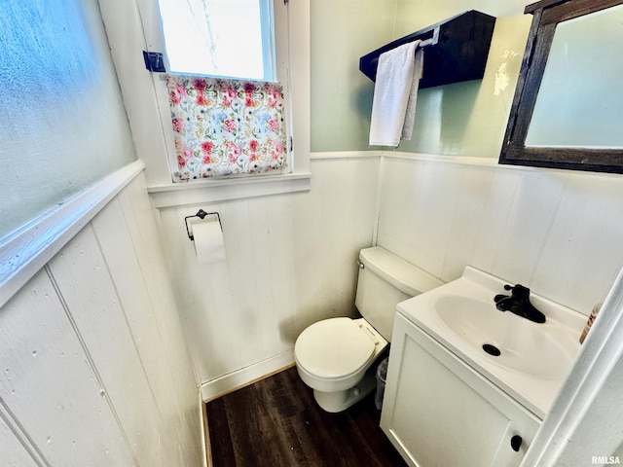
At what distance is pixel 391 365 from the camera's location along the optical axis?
111 centimetres

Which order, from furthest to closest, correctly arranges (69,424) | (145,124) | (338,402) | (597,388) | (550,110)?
1. (338,402)
2. (145,124)
3. (550,110)
4. (597,388)
5. (69,424)

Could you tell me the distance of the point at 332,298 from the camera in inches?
67.1

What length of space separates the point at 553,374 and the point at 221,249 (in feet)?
4.03

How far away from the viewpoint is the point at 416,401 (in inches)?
40.3

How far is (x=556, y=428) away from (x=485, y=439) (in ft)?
1.71

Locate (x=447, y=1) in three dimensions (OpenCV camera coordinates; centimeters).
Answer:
(58, -99, 109)

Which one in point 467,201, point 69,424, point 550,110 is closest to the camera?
point 69,424

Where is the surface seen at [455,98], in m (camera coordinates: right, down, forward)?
(0.63, -0.59, 1.12)

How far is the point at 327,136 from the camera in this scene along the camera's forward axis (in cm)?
136

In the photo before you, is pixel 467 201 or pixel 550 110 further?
pixel 467 201

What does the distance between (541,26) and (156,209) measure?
146 centimetres

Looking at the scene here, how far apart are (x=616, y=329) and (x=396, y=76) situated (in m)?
1.07

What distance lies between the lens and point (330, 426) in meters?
1.36

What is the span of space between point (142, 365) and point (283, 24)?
1303 millimetres

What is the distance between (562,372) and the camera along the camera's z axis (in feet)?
2.46

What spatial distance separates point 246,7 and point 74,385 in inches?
52.0

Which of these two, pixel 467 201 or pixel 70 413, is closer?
pixel 70 413

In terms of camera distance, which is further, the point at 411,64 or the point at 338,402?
the point at 338,402

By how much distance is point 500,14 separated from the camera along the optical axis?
92 centimetres

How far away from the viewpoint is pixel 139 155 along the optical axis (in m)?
0.98

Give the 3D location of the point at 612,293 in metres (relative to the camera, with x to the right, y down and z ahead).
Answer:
(0.39, 0.08, 0.33)

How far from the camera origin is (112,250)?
50 cm
